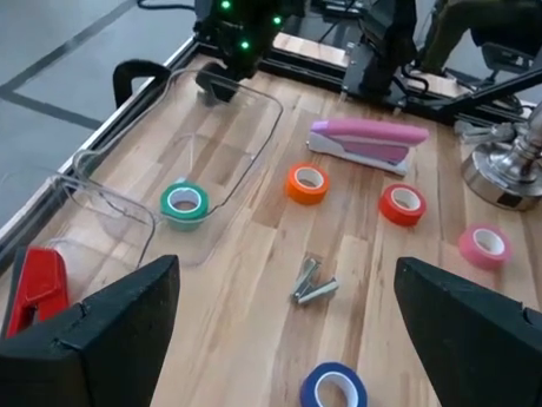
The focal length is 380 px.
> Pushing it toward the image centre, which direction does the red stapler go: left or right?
Right.
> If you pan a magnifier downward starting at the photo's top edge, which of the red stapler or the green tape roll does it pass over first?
The green tape roll.
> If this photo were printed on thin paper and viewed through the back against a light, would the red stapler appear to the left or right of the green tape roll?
Right.
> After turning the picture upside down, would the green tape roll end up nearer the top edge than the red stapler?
No.
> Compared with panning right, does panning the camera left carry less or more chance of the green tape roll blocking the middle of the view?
More.
